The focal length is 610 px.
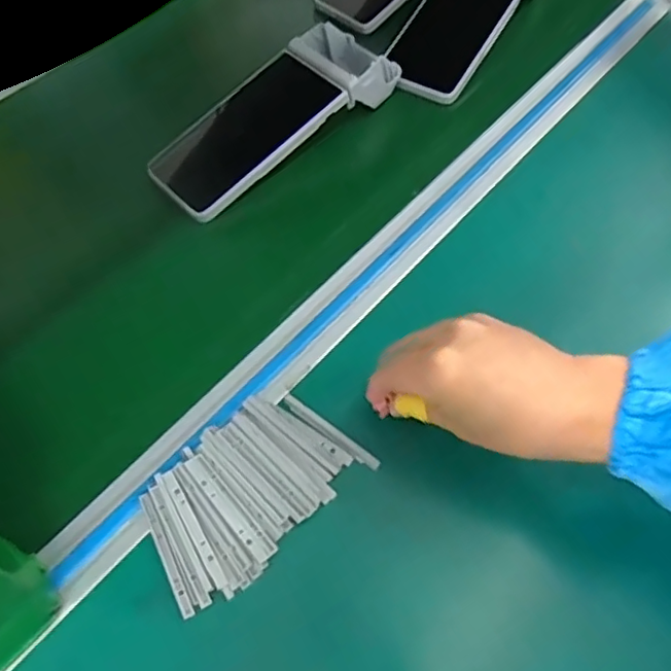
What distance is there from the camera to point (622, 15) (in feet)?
1.943

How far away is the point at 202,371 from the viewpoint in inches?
21.53

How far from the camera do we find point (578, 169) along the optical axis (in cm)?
58.5

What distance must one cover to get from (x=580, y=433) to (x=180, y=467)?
0.223 m

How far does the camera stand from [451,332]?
31.3 cm

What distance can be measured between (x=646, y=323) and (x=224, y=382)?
0.395m

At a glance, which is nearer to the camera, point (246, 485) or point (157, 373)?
point (246, 485)

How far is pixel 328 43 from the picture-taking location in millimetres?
557

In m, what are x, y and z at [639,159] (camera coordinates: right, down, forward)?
(0.272, -0.158, 0.550)

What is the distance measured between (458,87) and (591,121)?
135mm

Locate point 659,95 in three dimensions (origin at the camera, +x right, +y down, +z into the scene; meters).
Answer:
(0.306, -0.227, 0.580)

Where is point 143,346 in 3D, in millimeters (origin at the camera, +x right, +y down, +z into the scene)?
(-168, 9, 539)

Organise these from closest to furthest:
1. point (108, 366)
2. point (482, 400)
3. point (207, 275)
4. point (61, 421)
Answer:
point (482, 400) < point (61, 421) < point (108, 366) < point (207, 275)

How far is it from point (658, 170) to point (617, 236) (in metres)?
0.064

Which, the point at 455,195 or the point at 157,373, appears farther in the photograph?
the point at 157,373

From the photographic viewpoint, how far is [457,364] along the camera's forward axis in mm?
300

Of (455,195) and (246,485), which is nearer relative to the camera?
(246,485)

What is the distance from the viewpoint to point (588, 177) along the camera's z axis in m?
0.581

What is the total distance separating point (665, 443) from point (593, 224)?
367mm

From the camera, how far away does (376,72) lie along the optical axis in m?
0.520

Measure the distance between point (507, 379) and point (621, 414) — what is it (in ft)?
0.172

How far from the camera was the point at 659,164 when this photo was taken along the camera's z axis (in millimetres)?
541

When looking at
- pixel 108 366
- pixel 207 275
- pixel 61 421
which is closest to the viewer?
pixel 61 421
